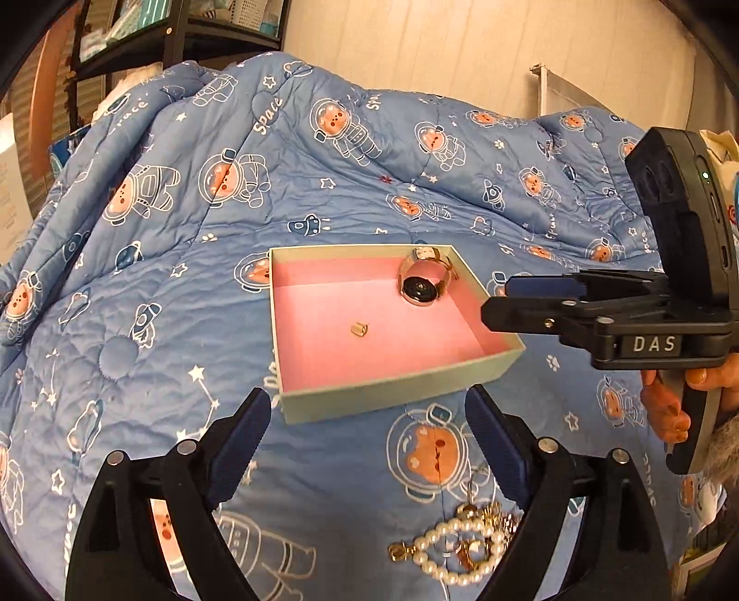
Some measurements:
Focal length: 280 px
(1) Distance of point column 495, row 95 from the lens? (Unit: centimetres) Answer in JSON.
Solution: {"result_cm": 92.8}
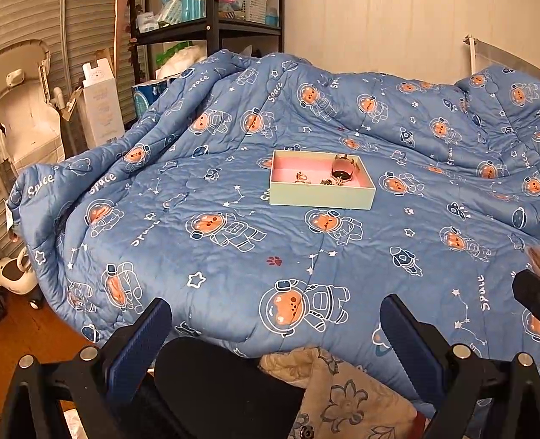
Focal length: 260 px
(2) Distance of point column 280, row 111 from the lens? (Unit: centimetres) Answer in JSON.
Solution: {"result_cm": 71.3}
